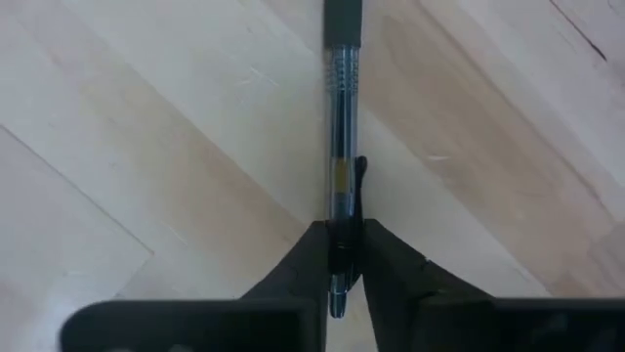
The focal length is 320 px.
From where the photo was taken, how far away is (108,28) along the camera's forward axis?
0.308 feet

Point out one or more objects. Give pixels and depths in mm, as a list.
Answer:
- pen (340, 147): 97 mm
- clip (360, 175): 102 mm

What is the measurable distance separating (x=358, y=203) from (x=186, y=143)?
0.191 ft

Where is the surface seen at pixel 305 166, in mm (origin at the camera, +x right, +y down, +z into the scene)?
(-3, -3, 102)

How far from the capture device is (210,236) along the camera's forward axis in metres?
0.106

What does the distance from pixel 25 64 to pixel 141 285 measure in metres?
0.078

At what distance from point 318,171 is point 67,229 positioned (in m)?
0.086

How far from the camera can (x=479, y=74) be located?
99mm

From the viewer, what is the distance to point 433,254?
0.356 feet

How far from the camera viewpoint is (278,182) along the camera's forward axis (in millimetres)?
103

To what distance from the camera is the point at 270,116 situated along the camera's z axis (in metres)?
0.099

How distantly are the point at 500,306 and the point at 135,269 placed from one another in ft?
0.360

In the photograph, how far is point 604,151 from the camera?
104 millimetres

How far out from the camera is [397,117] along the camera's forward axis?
10.0cm

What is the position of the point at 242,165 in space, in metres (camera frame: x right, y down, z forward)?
(-0.023, -0.004, 0.102)
